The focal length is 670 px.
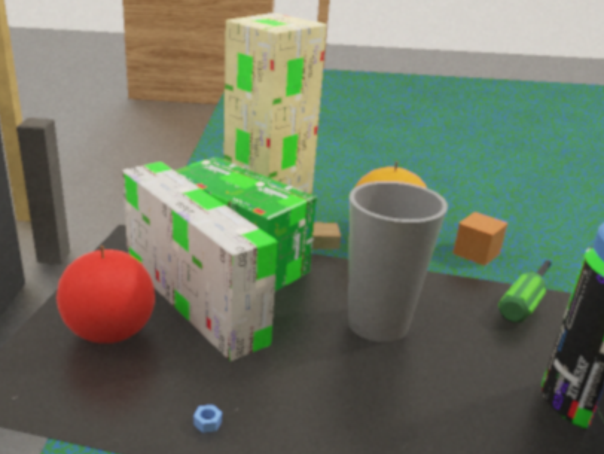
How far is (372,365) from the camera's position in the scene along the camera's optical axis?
50.9cm

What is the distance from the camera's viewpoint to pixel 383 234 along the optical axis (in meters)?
0.485

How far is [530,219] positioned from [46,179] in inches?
56.19

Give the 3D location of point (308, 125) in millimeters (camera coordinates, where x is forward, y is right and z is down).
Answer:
(693, 6, -103)

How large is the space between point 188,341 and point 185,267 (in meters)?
0.059

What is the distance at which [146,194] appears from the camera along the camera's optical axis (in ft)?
1.792

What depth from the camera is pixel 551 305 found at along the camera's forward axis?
23.81 inches

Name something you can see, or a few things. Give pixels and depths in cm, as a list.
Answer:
- cube (479, 238): 65.6 cm
- screwdriver (524, 295): 56.8 cm

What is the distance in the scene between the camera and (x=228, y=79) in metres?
0.677

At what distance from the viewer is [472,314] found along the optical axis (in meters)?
0.582

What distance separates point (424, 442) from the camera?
0.440 metres

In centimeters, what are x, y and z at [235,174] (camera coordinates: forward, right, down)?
(62.1, -6.2, -4.8)

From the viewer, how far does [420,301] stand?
0.595 metres
